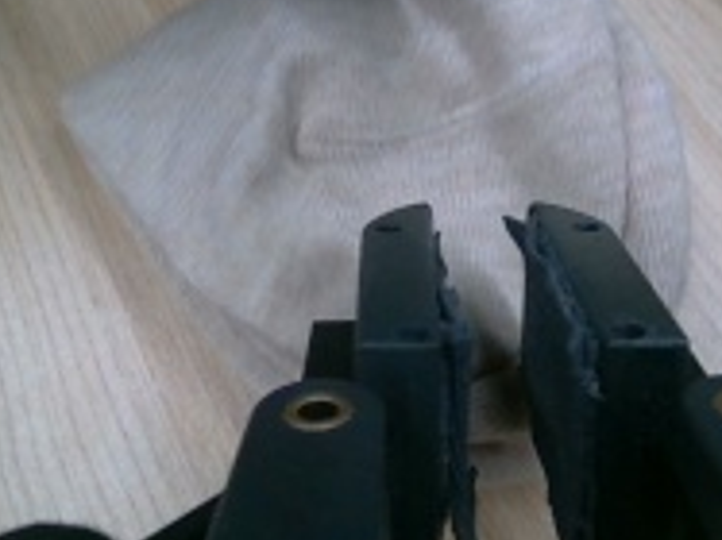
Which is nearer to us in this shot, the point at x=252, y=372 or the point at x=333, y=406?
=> The point at x=333, y=406
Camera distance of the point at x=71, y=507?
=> 0.128 metres
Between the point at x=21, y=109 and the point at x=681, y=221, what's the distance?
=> 0.122 metres
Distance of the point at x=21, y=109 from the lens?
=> 0.161 metres
